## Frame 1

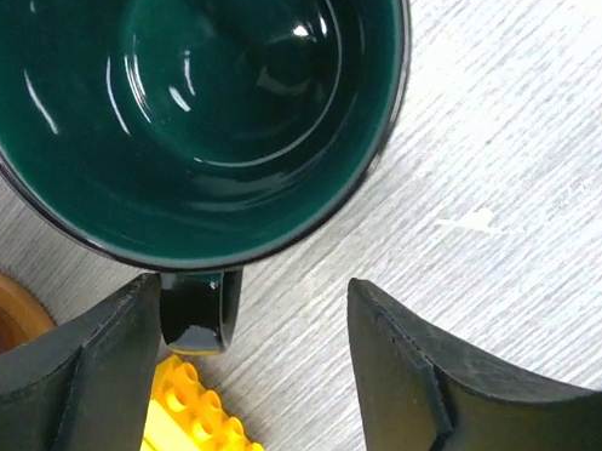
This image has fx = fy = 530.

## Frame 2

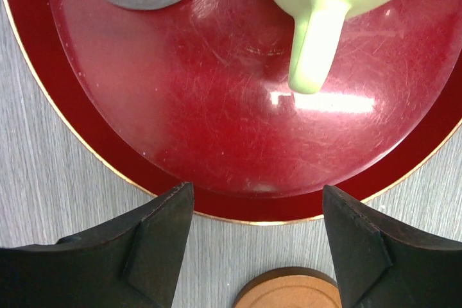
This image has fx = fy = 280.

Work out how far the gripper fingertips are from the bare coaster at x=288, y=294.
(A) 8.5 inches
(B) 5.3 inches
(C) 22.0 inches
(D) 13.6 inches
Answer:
B
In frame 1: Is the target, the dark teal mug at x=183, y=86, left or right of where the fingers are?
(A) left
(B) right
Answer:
A
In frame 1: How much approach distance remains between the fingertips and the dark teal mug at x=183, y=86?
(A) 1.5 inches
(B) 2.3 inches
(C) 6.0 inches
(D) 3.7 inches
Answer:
B
